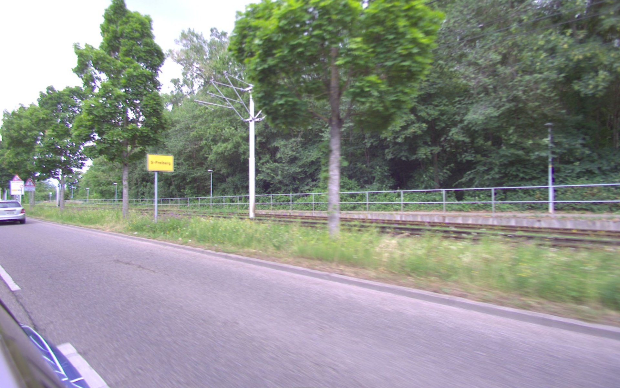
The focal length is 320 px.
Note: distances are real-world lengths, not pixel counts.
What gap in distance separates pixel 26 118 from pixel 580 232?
32939 mm

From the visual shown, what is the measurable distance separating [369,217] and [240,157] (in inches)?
641

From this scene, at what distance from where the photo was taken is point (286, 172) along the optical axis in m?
25.8

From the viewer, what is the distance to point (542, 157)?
15.6 m

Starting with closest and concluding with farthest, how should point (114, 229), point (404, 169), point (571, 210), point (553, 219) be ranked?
point (553, 219), point (114, 229), point (571, 210), point (404, 169)

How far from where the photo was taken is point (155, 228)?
1152cm

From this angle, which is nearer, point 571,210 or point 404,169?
point 571,210

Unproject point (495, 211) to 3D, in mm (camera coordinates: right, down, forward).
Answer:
(9579, 911, 16229)

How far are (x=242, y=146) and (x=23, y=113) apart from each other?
16460 millimetres

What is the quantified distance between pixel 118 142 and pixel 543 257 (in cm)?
1575

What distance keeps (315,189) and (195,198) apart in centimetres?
1863

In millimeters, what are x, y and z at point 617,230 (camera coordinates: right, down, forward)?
(10651, 1235, 10985)

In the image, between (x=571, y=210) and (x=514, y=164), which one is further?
(x=514, y=164)

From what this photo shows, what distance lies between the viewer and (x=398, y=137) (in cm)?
1845

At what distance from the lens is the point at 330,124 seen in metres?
7.47

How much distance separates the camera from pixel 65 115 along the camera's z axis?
2399 centimetres

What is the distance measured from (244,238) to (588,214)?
49.8 feet

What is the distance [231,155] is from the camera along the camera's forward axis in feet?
88.8

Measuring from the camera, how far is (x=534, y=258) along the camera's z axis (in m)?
5.27

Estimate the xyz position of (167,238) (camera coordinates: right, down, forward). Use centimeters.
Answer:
(-433, 138, 1015)

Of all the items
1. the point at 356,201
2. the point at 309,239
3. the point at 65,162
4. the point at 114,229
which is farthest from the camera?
the point at 65,162

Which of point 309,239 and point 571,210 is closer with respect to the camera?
point 309,239

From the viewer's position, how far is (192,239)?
974 cm
